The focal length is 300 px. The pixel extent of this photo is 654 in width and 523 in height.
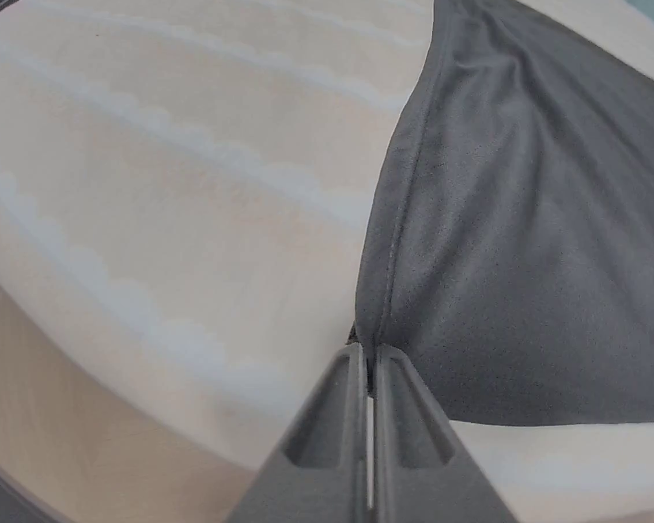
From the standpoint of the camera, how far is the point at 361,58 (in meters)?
0.168

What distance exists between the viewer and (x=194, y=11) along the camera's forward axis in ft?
0.601

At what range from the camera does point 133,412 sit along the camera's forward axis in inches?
4.17

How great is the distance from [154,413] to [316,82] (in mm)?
181

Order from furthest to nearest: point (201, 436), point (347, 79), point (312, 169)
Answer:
point (347, 79)
point (312, 169)
point (201, 436)

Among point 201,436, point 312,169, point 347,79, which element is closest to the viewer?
point 201,436

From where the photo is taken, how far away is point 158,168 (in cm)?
12.8

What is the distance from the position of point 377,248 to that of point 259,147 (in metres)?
0.074

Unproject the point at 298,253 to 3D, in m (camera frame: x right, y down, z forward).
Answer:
(-0.011, -0.003, 0.118)

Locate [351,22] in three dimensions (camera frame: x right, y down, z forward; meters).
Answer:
(0.014, -0.185, 0.187)

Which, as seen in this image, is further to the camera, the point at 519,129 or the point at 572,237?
the point at 519,129

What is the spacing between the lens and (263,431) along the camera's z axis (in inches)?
4.02

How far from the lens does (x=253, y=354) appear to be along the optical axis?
10.6 centimetres

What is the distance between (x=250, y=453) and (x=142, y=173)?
4.88 inches

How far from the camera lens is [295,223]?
0.403 ft

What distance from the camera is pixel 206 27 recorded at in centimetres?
17.4

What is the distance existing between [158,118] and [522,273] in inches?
7.71

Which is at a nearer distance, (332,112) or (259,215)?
(259,215)

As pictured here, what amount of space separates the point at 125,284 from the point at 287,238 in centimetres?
6.8

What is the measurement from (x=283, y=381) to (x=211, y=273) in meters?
0.047

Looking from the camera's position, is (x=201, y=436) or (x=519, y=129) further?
(x=519, y=129)

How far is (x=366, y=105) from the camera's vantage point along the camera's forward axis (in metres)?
0.151

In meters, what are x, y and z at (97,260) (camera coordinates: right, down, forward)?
(-0.096, 0.004, 0.113)
